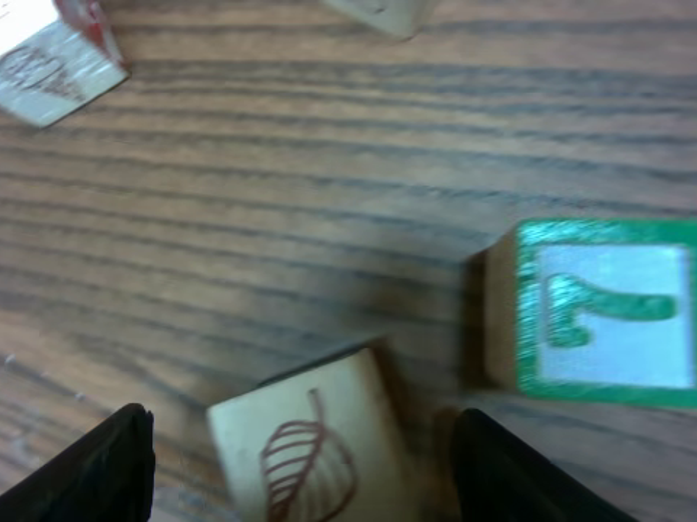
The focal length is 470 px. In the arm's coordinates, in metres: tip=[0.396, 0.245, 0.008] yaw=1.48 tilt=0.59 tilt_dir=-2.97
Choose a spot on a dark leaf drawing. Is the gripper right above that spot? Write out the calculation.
Dark leaf drawing: pixel (307, 458)
Spot straight below the gripper: (312, 431)
Gap right in the image ≈ 0.001 m
Gap up in the image ≈ -0.002 m
Image right, in the arm's axes = (cos(yaw), sin(yaw)) = (cos(1.48), sin(1.48)) = (0.091, 0.996)
Image up, in the arm's axes = (-sin(yaw), cos(yaw)) = (-0.996, 0.091)
Move = gap right · image right + gap up · image up = 0.001 · (0.091, 0.996) + (-0.002) · (-0.996, 0.091) = (0.002, 0.001) m
Target = tip + move = (0.396, 0.245) + (0.002, 0.001) = (0.398, 0.246) m
Distance to move = √(0.002² + 0.001²) = 0.002 m
Lined up (within 0.02 m)? 0.002 < 0.02, so yes
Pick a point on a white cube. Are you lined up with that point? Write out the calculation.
White cube: pixel (29, 52)
Spot straight below the gripper: (312, 431)
Gap right in the image ≈ -0.068 m
Gap up in the image ≈ 0.084 m
Image right, in the arm's axes = (cos(yaw), sin(yaw)) = (cos(1.48), sin(1.48)) = (0.091, 0.996)
Image up, in the arm's axes = (-sin(yaw), cos(yaw)) = (-0.996, 0.091)
Move = gap right · image right + gap up · image up = -0.068 · (0.091, 0.996) + 0.084 · (-0.996, 0.091) = (-0.090, -0.060) m
Target = tip + move = (0.396, 0.245) + (-0.090, -0.060) = (0.306, 0.185) m
Distance to move = √((-0.090)² + (-0.060)²) = 0.108 m
Lined up (within 0.02 m)? 0.108 ≥ 0.02, so no
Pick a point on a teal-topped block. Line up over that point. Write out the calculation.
Teal-topped block: pixel (603, 303)
Spot straight below the gripper: (312, 431)
Gap right in the image ≈ 0.049 m
Gap up in the image ≈ 0.025 m
Image right, in the arm's axes = (cos(yaw), sin(yaw)) = (cos(1.48), sin(1.48)) = (0.091, 0.996)
Image up, in the arm's axes = (-sin(yaw), cos(yaw)) = (-0.996, 0.091)
Move = gap right · image right + gap up · image up = 0.049 · (0.091, 0.996) + 0.025 · (-0.996, 0.091) = (-0.020, 0.051) m
Target = tip + move = (0.396, 0.245) + (-0.020, 0.051) = (0.376, 0.296) m
Distance to move = √((-0.020)² + 0.051²) = 0.055 m
Lined up before moving (within 0.02 m)? 0.055 ≥ 0.02, so no
